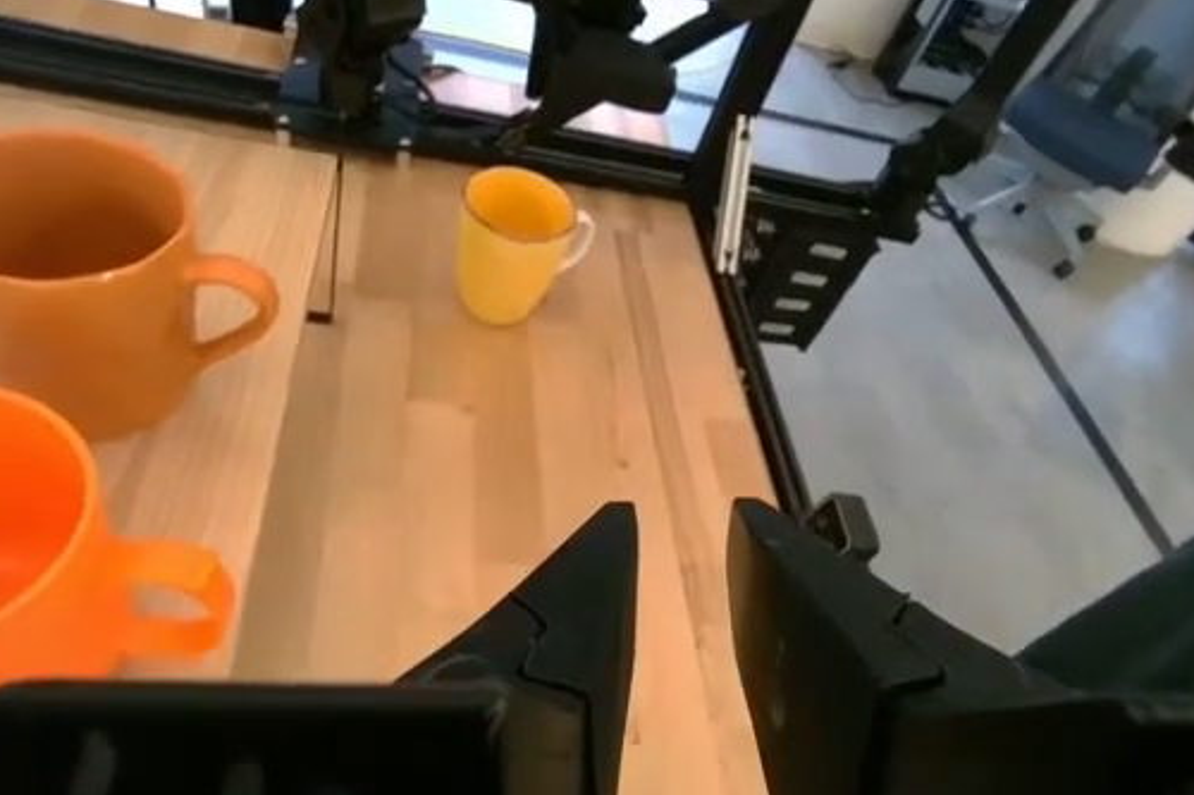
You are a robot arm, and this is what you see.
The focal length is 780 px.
Input: To grab the yellow mug at x=526, y=232 from the side while staying clear of the orange mug at x=44, y=216, approach from its left or right side, camera's view? Format: JSON
Output: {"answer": "right"}
Input: Which statement about distance from the camera is false: the orange mug at x=44, y=216 is nearer or the yellow mug at x=526, y=232 is nearer? Format: JSON
Output: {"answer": "the yellow mug is nearer"}
Input: If this photo were rotated 90 degrees counterclockwise, would the orange mug at x=44, y=216 be above or below the yellow mug at x=526, y=232? Format: JSON
Output: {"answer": "below"}
Input: A laser rangefinder at the camera fires one pulse that strikes both the orange mug at x=44, y=216 and the yellow mug at x=526, y=232. Does the reflection off the orange mug at x=44, y=216 come back later? Format: JSON
Output: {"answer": "no"}
